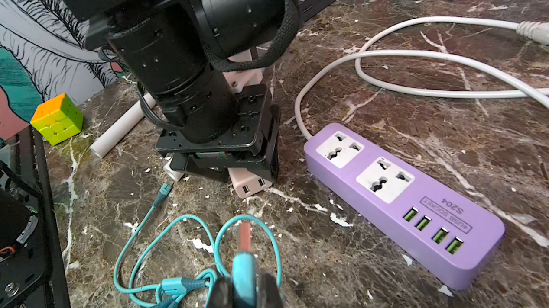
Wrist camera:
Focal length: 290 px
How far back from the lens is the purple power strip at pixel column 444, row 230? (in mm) 207 millimeters.
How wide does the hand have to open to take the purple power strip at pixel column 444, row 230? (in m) 0.056 meters.
